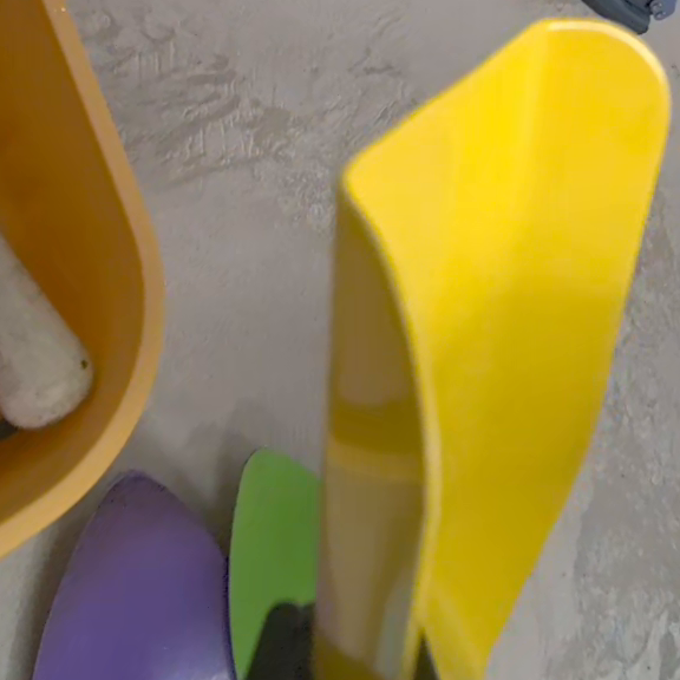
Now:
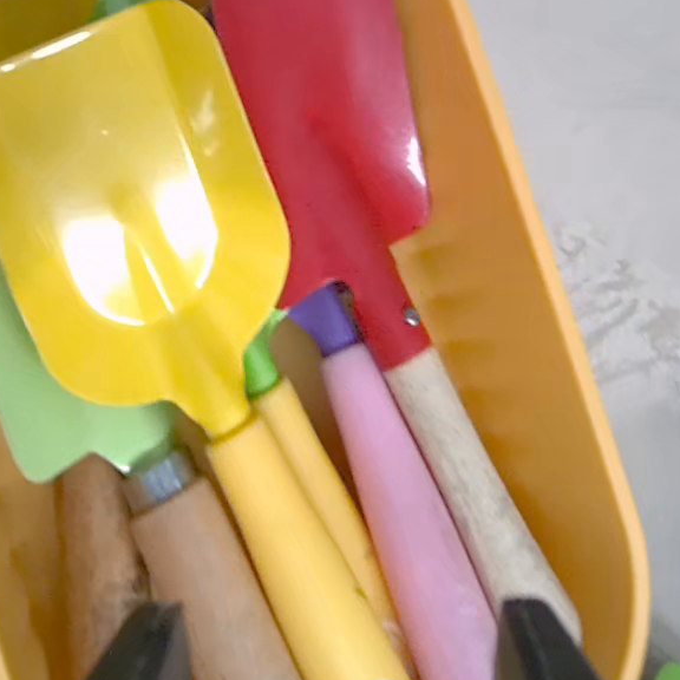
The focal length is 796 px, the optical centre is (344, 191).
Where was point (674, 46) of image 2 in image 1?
out of view
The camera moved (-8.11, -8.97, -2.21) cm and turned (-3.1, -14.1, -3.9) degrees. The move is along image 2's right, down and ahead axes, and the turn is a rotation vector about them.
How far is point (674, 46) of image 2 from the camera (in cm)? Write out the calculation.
Same point in image 1: out of view, so can't triangulate
Estimated depth ≈ 34.7 cm
